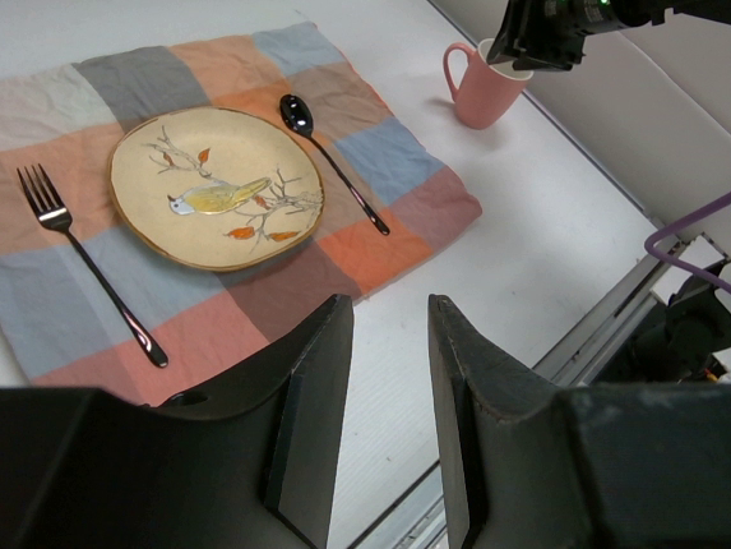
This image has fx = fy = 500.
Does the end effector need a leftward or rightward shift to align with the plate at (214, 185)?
Left, that's it.
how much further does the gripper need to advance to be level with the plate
The plate is 28.2 centimeters ahead.
